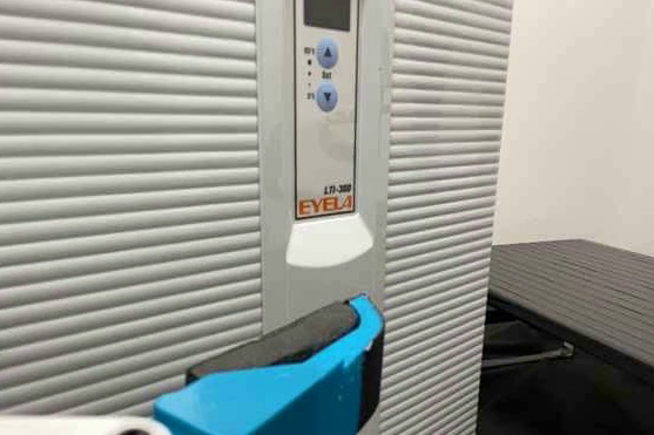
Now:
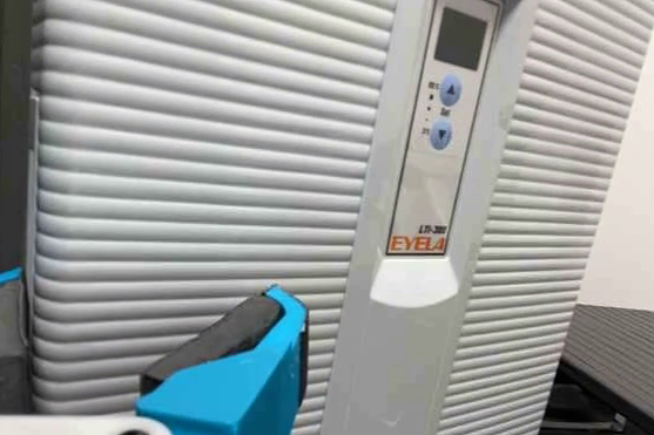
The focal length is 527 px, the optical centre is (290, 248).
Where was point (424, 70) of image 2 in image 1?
[297, 37]
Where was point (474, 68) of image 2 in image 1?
[347, 29]
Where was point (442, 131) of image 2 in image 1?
[327, 94]
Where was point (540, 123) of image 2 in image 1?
[422, 74]
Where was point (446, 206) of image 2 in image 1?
[347, 165]
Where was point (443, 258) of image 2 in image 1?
[353, 215]
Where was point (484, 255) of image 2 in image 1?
[392, 206]
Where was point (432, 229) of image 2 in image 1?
[337, 188]
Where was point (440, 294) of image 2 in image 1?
[357, 250]
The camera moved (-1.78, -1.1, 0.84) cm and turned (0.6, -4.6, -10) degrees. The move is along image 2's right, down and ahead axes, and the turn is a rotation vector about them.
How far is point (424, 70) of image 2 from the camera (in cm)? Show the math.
Same point in image 1: (297, 37)
Lens distortion: small
Without the rotation = (297, 37) rotated by (-0.6, 4.6, 10) degrees = (375, 50)
Disparity in x = 375 - 424 = -49 px
Pixels from centre = 375 - 290 = 85 px
Depth = (focal length * move right - pixels from centre * move ahead) / disparity = (527 * (-1.78) - 85 * 0.84) / (-49) = (-938.06 - 71.4) / (-49) = -1009.46 / (-49) = 20.6 cm
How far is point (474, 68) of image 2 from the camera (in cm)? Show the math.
Same point in image 1: (347, 29)
Lens distortion: small
Without the rotation = (347, 29) rotated by (-0.6, 4.6, 10) degrees = (427, 49)
Disparity in x = 427 - 474 = -47 px
Pixels from centre = 427 - 290 = 137 px
Depth = (focal length * move right - pixels from centre * move ahead) / disparity = (527 * (-1.78) - 137 * 0.84) / (-47) = (-938.06 - 115.08) / (-47) = -1053.14 / (-47) = 22.4 cm
